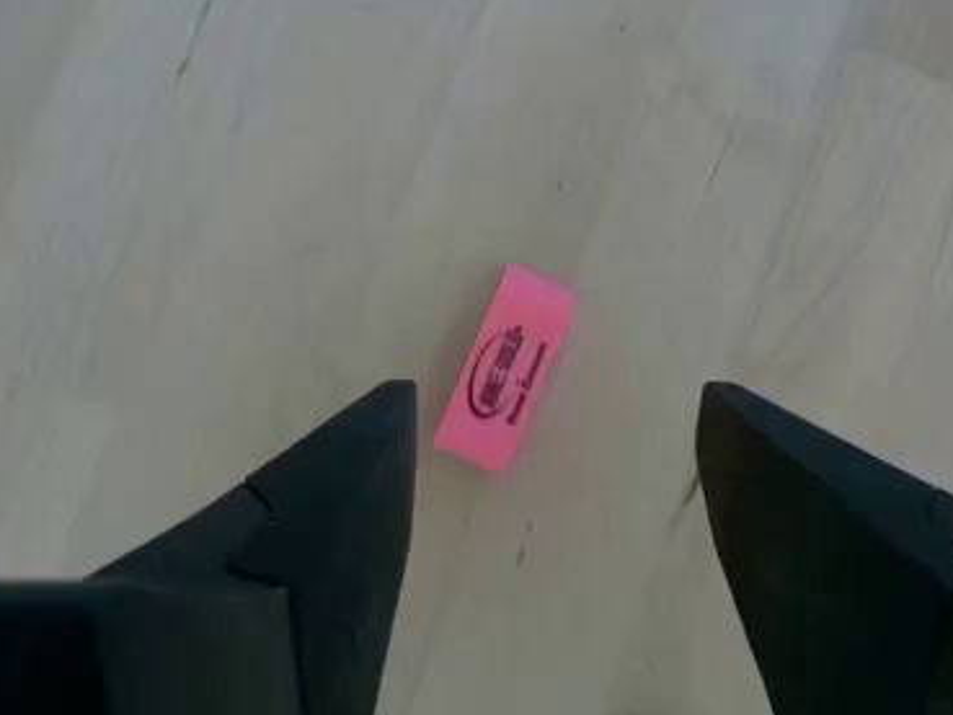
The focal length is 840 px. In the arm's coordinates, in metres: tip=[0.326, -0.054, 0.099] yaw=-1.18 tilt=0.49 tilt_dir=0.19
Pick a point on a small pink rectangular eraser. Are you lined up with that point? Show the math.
Small pink rectangular eraser: at (530, 313)
Going straight down, the gripper lands at: (481, 413)
Error right in the picture ≈ 0.013 m
Error up in the picture ≈ 0.026 m
Picture right, in the arm's axes = (cos(yaw), sin(yaw)) = (cos(-1.18), sin(-1.18)) = (0.381, -0.925)
Picture up, in the arm's axes = (-sin(yaw), cos(yaw)) = (0.925, 0.381)
Move = error right × picture right + error up × picture up = 0.013 × (0.381, -0.925) + 0.026 × (0.925, 0.381) = (0.029, -0.002) m
New position = tip + move = (0.326, -0.054) + (0.029, -0.002) = (0.355, -0.056) m
Length of the move = √(0.029² + (-0.002)²) = 0.029 m
Lined up (within 0.02 m)? 0.029 ≥ 0.02, so no
